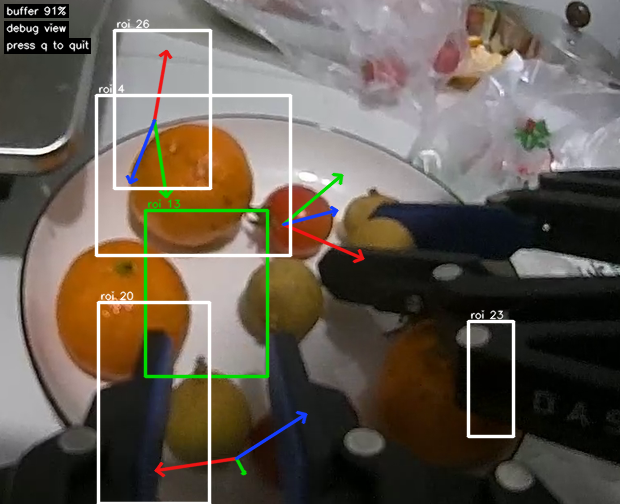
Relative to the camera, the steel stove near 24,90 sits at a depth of 4.9 inches.
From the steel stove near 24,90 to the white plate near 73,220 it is 1.9 inches.
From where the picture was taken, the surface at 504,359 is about 3.4 inches away.
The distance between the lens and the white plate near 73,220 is 6.1 inches.
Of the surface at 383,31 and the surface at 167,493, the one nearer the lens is the surface at 167,493.
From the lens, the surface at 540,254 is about 10.1 inches away.
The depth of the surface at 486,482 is 2.9 inches.
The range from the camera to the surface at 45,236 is 5.5 inches.
